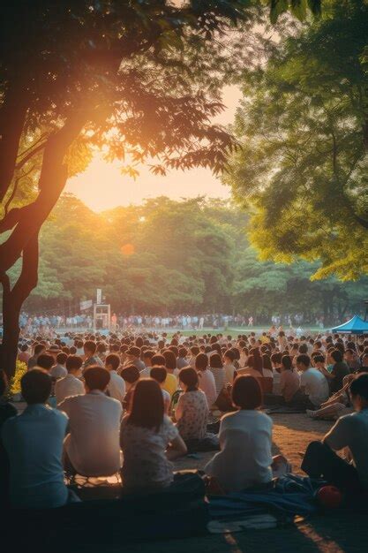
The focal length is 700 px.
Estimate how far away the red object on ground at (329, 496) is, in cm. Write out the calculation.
Edges: (316, 496), (342, 496)
Physical span ~ 23.6 cm
Apparent span = 342 - 316 = 26 px
Distance = focal length * physical span / apparent span = 700 * 23.6 / 26 = 635.4 cm
